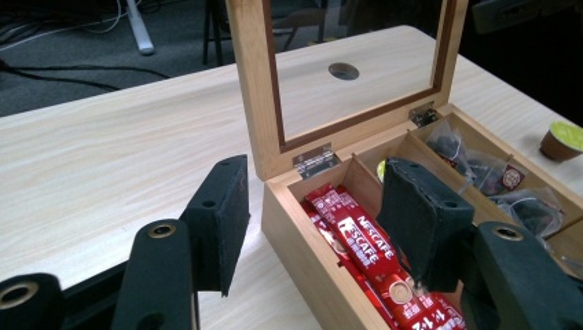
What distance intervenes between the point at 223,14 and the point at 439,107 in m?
0.961

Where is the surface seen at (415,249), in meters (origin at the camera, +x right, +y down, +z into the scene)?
(0.034, 0.023, 0.082)

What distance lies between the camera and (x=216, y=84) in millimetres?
416

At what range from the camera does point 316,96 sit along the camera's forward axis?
0.766 feet

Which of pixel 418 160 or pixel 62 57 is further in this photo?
pixel 62 57

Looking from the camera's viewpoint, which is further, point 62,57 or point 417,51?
point 62,57

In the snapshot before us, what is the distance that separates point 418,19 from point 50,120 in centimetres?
40.6

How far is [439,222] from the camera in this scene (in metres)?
0.073

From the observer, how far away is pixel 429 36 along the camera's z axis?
28.6 cm

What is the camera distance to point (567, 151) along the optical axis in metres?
0.365

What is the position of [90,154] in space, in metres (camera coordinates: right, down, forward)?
(-0.213, -0.011, 0.313)

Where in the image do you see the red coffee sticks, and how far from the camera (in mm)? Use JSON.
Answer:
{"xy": [358, 241], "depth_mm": 220}

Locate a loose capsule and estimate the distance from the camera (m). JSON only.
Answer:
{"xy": [564, 139], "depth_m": 0.365}

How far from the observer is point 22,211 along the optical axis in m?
0.264

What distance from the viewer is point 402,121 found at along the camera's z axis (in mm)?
287

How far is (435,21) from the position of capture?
0.281 metres

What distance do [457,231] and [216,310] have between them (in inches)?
8.28

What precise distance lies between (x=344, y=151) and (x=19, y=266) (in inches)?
10.89

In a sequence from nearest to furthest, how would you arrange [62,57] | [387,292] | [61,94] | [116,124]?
[387,292], [116,124], [61,94], [62,57]
